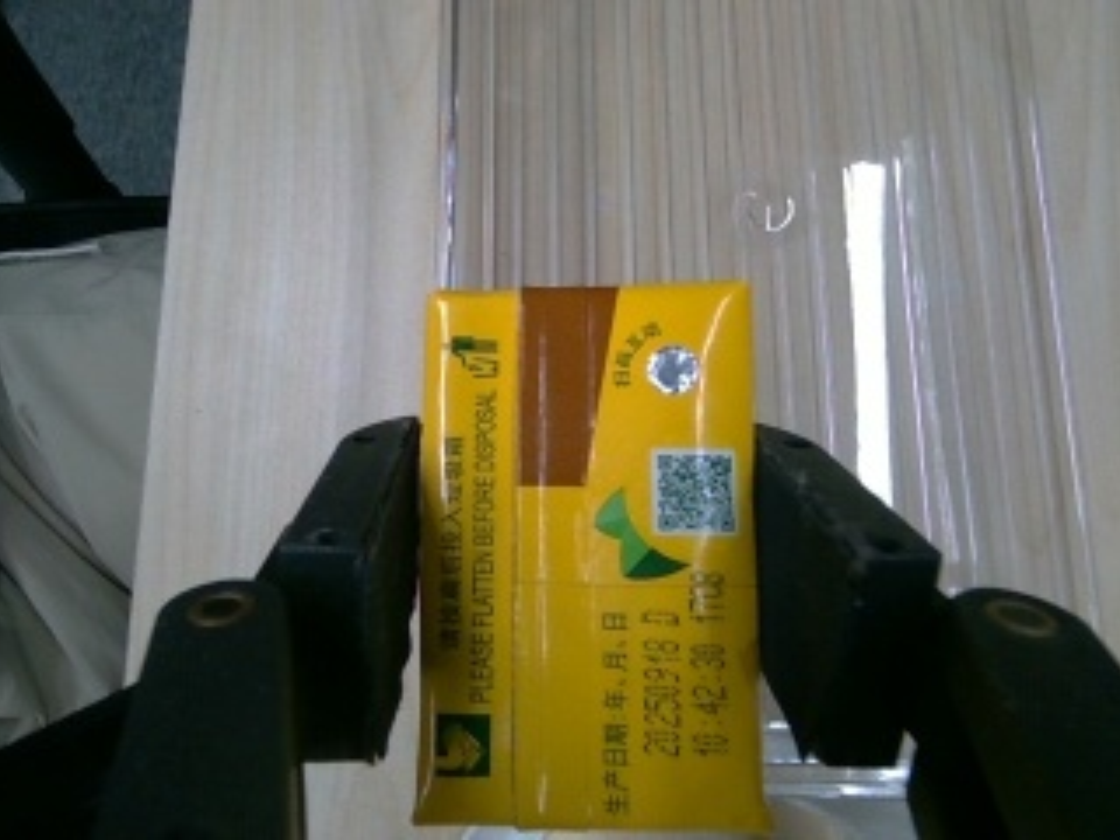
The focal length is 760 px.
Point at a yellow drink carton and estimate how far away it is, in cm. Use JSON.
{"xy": [586, 561], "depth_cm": 7.2}
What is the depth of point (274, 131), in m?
0.228
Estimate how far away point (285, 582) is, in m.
0.065
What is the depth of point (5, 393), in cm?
31.3
